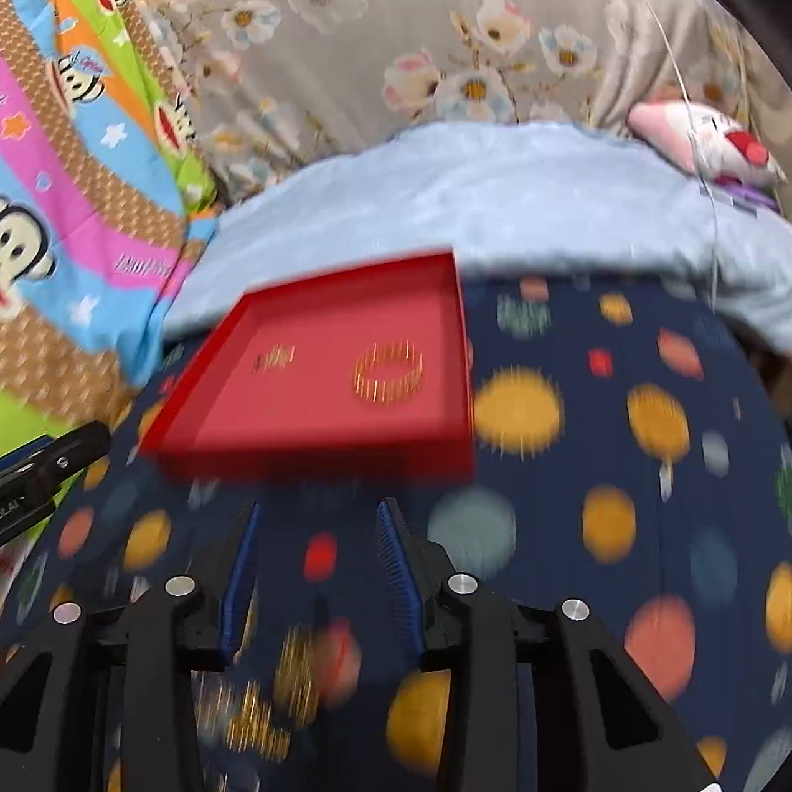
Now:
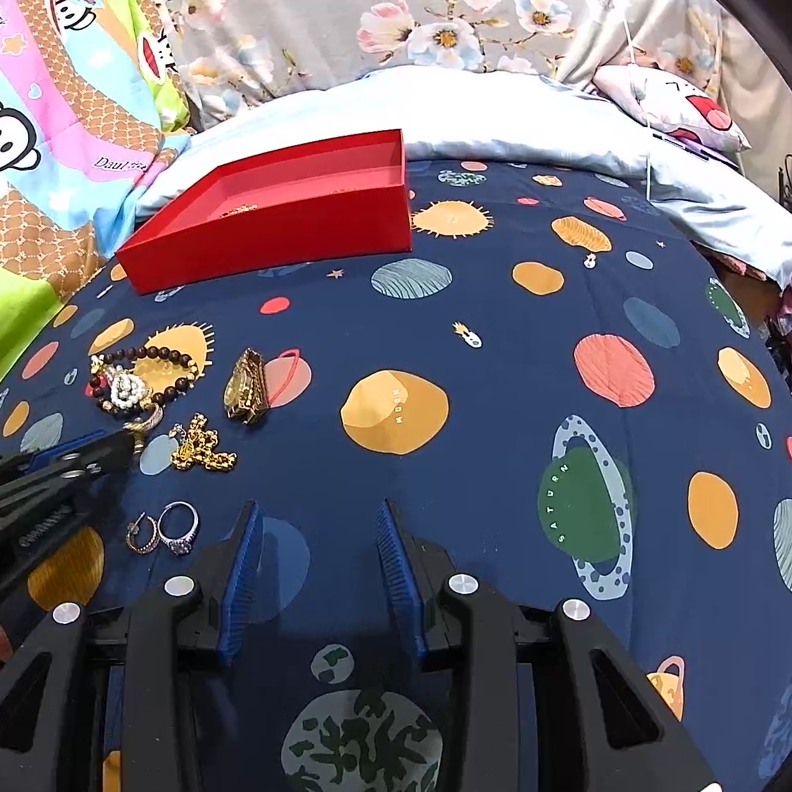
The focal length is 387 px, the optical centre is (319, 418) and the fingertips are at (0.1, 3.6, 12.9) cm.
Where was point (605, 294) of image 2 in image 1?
[674, 538]
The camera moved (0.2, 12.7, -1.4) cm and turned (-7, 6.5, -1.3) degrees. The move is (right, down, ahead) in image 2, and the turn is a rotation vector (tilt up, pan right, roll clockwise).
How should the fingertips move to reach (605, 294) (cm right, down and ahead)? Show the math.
Same point in image 1: (674, 538)
Lens distortion: too large to triangulate
Estimated depth ≈ 17.9 cm
Right of the camera ≈ 17.5 cm
Down from the camera ≈ -7.6 cm
From the fingertips = (right, down, depth) - fingertips = (17.5, -7.6, 17.9) - (0.1, 3.6, 12.9) = (17.4, -11.2, 5.0) cm
Between the fingers? no
